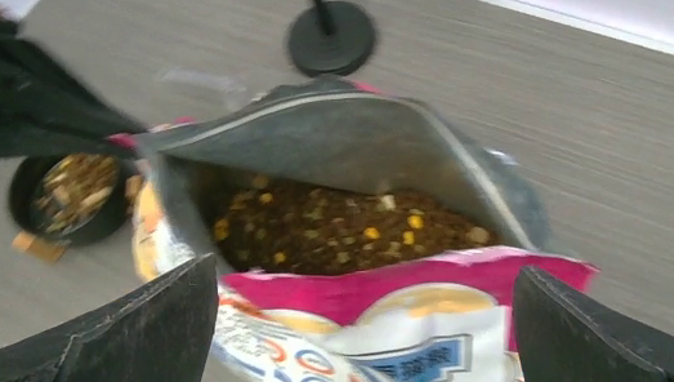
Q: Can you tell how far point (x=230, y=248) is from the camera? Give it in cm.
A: Somewhere near 43.1 cm.
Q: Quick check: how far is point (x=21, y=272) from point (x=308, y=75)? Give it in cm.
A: roughly 38.8 cm
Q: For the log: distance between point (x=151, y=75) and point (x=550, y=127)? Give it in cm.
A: Approximately 48.5 cm.
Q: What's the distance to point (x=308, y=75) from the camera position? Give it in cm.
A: Roughly 66.2 cm.
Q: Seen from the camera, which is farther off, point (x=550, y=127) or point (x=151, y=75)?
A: The more distant is point (x=151, y=75).
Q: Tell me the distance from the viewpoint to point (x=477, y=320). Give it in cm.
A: Estimated at 24.9 cm.
